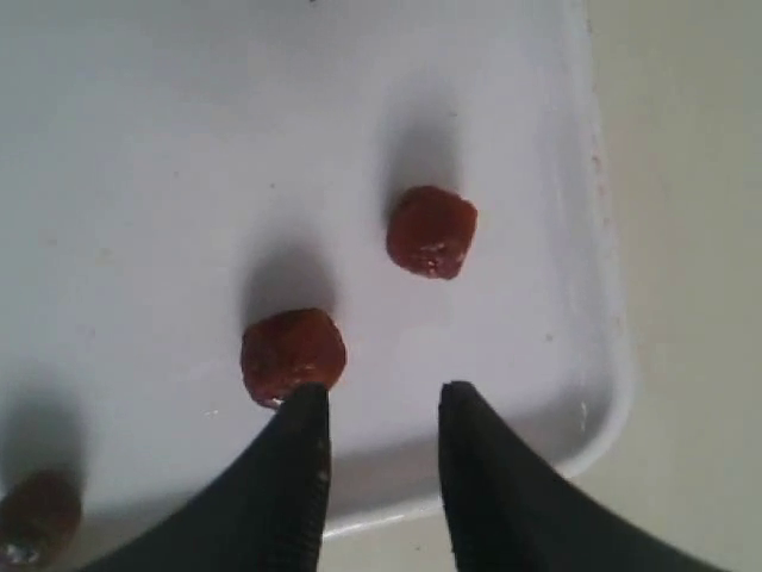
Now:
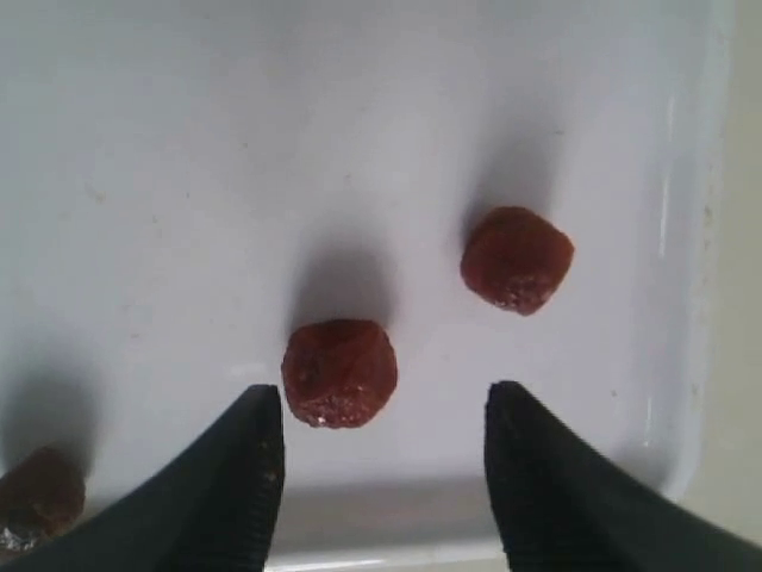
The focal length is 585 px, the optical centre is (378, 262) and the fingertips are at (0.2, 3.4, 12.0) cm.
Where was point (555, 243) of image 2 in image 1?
[460, 211]
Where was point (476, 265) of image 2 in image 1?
[398, 241]
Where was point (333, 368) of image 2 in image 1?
[281, 354]
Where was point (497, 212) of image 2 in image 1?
[409, 192]
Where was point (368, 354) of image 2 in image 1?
[314, 337]
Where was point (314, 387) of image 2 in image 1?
[267, 374]
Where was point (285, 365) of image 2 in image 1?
[242, 360]
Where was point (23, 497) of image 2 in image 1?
[24, 515]
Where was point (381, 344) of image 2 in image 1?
[326, 327]
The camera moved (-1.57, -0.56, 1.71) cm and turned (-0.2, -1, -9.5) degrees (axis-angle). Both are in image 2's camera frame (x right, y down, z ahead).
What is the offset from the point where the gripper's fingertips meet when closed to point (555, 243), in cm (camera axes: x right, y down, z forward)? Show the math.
Match in image 1: (460, 211)
Lens distortion: small
With the camera's turn undone = (460, 211) rotated by (0.2, 1, 9.5) degrees = (478, 224)
Parallax in x = 478 - 555 = -77 px
Pixels from centre = 478 - 378 = 100 px
Depth = (focal length × move right - pixels from centre × move ahead) / parallax = (585 × (-1.57) - 100 × 1.71) / (-77) = (-918.45 - 171) / (-77) = -1089.45 / (-77) = 14.1 cm
Right of the camera = (x - centre x) × depth / focal length = (555 - 378) × 14.1 / 585 = 4.3 cm
Down from the camera = (y - centre y) × depth / focal length = (243 - 262) × 14.1 / 585 = -0.5 cm
Offset = (right, down, depth) - fingertips = (4.3, -0.5, 14.1) - (0.2, 3.4, 12.0) = (4.1, -3.9, 2.1) cm
Would the fingertips close on that exact spot? no
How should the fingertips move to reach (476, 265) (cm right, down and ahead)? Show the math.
Match in image 1: (398, 241)
Lens distortion: small
With the camera's turn undone = (398, 241) rotated by (0.2, 1, 9.5) degrees = (412, 243)
Parallax in x = 412 - 476 = -64 px
Pixels from centre = 412 - 378 = 34 px
Depth = (focal length × move right - pixels from centre × move ahead) / parallax = (585 × (-1.57) - 34 × 1.71) / (-64) = (-918.45 - 58.14) / (-64) = -976.59 / (-64) = 15.3 cm
Right of the camera = (x - centre x) × depth / focal length = (476 - 378) × 15.3 / 585 = 2.6 cm
Down from the camera = (y - centre y) × depth / focal length = (265 - 262) × 15.3 / 585 = 0.1 cm
Offset = (right, down, depth) - fingertips = (2.6, 0.1, 15.3) - (0.2, 3.4, 12.0) = (2.4, -3.3, 3.3) cm
Would the fingertips close on that exact spot? no
